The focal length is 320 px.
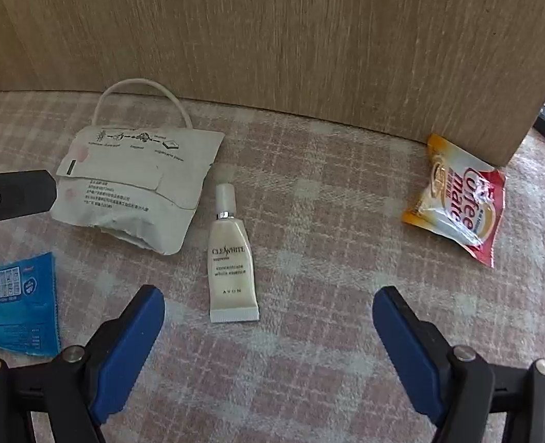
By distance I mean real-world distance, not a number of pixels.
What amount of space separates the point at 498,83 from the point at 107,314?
0.767 ft

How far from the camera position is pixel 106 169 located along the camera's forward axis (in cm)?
17.5

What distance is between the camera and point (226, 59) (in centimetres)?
16.2

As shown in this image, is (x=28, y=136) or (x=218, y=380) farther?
(x=28, y=136)

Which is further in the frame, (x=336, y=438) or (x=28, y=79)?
(x=28, y=79)

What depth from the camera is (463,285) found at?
0.135m

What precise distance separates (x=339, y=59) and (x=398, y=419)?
0.580 feet

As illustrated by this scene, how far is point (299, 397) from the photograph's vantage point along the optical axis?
5.04 inches

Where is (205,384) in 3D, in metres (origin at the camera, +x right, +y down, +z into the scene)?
(-0.031, 0.077, 0.134)

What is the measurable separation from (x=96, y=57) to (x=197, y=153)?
0.117m

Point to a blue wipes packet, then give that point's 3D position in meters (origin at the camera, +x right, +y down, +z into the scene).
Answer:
(9, 308), at (-0.176, 0.062, 0.154)

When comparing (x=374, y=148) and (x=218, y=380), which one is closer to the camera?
(x=218, y=380)

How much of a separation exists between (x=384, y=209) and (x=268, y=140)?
7.3 cm

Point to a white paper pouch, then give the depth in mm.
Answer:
[143,190], 168 mm

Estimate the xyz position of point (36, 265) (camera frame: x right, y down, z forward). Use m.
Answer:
(-0.151, 0.031, 0.162)

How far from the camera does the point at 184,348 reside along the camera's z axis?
5.51 inches

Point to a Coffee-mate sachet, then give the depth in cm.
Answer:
(460, 205), 14.8 cm

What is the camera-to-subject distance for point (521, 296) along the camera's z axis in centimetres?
12.8

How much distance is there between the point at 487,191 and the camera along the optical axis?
14.9 centimetres

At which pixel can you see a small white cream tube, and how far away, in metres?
(233, 257), 0.152 metres

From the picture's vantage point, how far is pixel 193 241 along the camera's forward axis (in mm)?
157
